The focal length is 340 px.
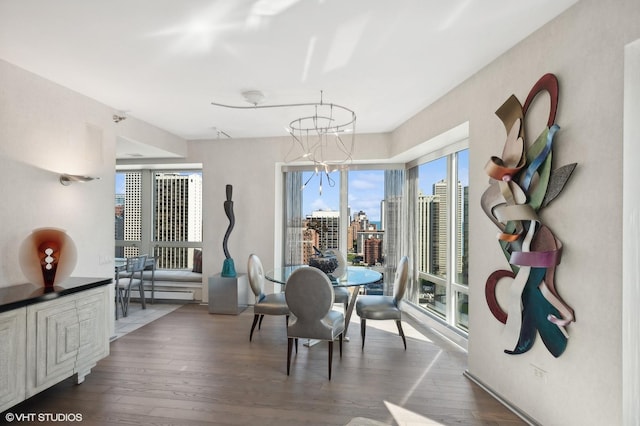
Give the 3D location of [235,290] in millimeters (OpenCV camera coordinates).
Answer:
(-1252, 1148, 5020)

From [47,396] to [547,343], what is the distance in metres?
3.68

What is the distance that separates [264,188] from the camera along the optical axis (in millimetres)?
5453

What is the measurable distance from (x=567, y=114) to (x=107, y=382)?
13.1 ft

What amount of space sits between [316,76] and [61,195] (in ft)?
8.86

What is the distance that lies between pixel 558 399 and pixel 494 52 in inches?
95.5

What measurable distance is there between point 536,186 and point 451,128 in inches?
52.4

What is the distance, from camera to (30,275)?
2729mm

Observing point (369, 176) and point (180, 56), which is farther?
point (369, 176)

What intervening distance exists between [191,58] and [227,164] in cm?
295

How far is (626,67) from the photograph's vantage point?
1.68 m

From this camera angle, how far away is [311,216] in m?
5.86

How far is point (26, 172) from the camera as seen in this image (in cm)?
295

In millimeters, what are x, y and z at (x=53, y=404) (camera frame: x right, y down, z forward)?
(-2005, 1440, 2549)

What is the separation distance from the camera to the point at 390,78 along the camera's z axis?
3084 mm

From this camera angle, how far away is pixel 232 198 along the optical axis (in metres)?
5.53

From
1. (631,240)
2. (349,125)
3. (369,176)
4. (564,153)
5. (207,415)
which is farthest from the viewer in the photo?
(369,176)

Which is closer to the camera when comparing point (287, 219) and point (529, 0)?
point (529, 0)

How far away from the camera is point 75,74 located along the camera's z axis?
3.00 metres

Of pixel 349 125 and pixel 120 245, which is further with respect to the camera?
pixel 120 245

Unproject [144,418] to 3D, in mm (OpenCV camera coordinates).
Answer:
(-1235, 1446, 2385)

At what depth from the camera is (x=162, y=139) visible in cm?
500

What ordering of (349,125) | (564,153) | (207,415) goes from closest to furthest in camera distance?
(564,153), (207,415), (349,125)
